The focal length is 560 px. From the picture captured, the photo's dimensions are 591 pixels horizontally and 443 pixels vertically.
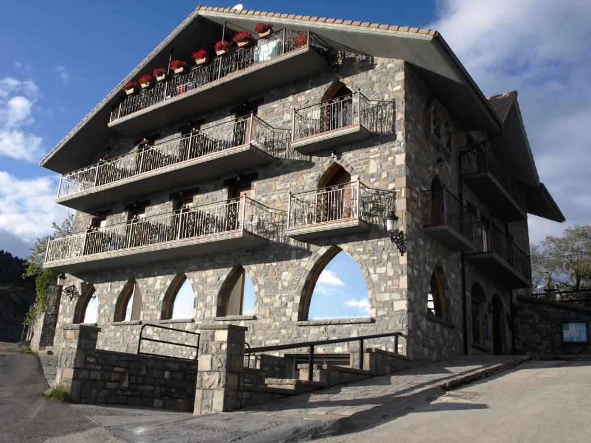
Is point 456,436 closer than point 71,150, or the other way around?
point 456,436

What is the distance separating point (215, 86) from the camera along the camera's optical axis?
17484 mm

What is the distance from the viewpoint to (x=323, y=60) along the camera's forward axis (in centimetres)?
1595

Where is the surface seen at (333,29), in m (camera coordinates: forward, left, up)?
(15.10, -1.03, 5.13)

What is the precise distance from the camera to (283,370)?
43.2 ft

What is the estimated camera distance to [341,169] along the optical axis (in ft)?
49.6

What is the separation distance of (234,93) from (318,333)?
832 centimetres

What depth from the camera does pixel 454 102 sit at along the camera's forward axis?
54.5 feet

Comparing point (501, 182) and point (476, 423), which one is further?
point (501, 182)

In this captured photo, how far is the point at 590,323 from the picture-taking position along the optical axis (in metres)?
19.0

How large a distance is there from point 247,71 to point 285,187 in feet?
12.3

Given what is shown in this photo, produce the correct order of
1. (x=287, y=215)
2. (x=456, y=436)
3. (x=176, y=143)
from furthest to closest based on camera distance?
1. (x=176, y=143)
2. (x=287, y=215)
3. (x=456, y=436)

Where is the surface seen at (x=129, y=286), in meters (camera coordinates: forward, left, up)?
(18.64, 5.48, -2.16)

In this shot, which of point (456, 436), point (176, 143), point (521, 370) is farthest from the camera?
point (176, 143)

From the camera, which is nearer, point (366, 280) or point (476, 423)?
point (476, 423)

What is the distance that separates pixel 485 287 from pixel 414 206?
18.8 feet

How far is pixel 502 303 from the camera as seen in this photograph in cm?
1966

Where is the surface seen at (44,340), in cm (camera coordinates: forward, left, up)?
(2023, 899, -427)

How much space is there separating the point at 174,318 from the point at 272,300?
3.70 meters

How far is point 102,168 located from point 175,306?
6.40 m

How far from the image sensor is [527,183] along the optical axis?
77.9ft

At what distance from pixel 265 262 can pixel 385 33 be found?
6.67 m

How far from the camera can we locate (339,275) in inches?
557
